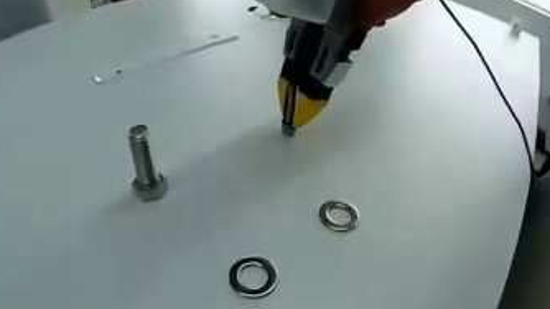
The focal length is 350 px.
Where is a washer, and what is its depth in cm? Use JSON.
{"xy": [244, 263], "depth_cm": 25.3}
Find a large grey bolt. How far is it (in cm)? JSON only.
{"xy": [149, 184], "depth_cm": 29.4}
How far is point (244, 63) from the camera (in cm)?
54.6
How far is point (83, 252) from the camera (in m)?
0.251
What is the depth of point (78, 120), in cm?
39.8
